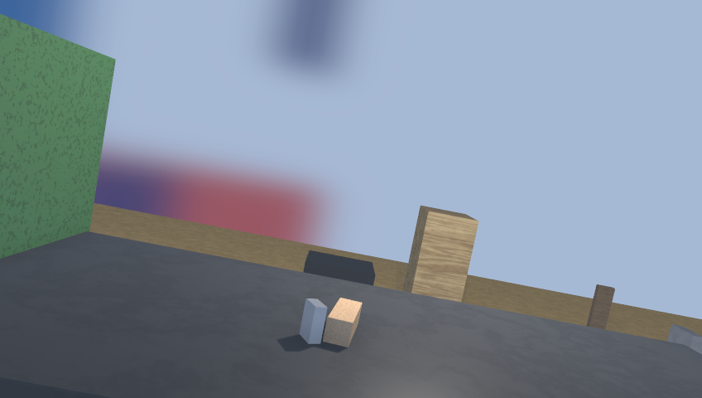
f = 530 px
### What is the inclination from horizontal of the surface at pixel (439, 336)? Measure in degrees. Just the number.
0

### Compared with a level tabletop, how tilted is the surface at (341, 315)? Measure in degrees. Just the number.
1

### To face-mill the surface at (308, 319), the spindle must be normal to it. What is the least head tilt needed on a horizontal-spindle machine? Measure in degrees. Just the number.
1

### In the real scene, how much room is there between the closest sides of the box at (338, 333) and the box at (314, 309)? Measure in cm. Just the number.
0.8

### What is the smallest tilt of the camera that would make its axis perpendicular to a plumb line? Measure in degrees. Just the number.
5

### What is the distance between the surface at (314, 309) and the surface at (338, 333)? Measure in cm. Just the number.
6.0

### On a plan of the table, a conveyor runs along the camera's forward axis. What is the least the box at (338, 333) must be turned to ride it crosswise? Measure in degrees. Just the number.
82

